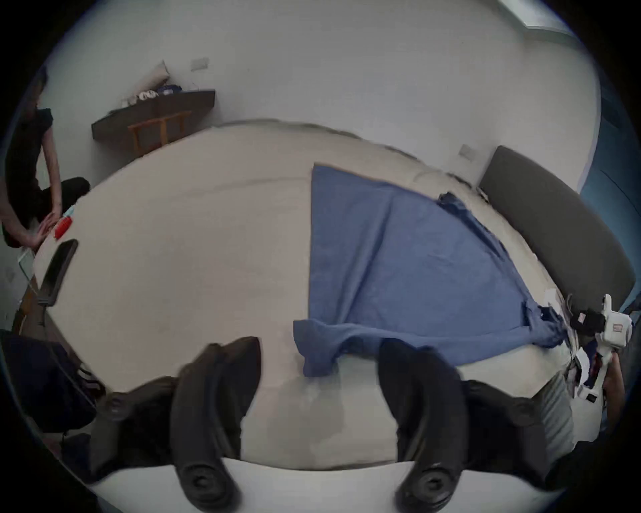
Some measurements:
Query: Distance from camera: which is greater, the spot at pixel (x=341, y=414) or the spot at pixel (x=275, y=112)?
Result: the spot at pixel (x=275, y=112)
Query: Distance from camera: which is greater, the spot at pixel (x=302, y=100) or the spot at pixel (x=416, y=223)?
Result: the spot at pixel (x=302, y=100)
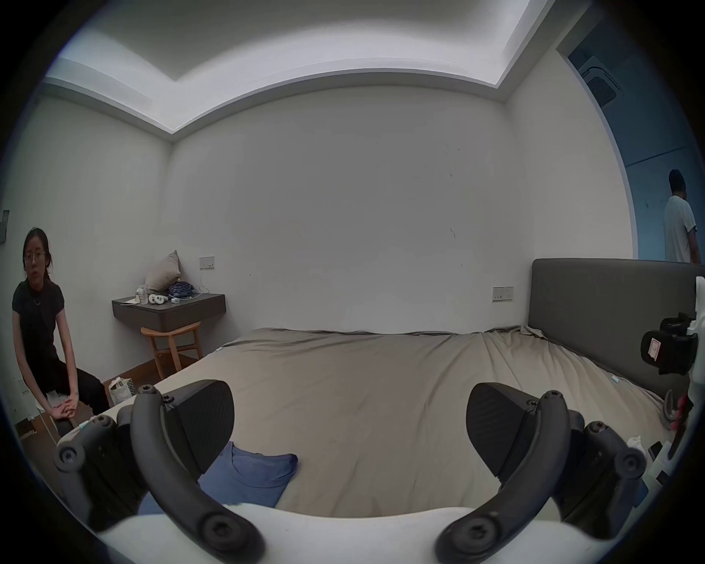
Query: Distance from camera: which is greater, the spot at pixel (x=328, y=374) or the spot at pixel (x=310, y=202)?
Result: the spot at pixel (x=310, y=202)
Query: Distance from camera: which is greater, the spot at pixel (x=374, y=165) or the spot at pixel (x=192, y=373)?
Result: the spot at pixel (x=374, y=165)
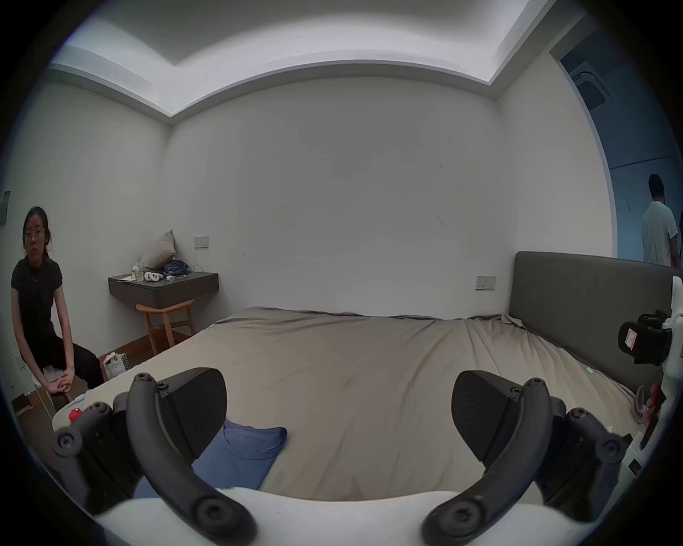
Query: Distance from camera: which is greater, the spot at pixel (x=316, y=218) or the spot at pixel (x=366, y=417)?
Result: the spot at pixel (x=316, y=218)
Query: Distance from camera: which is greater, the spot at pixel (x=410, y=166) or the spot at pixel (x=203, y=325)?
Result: the spot at pixel (x=203, y=325)
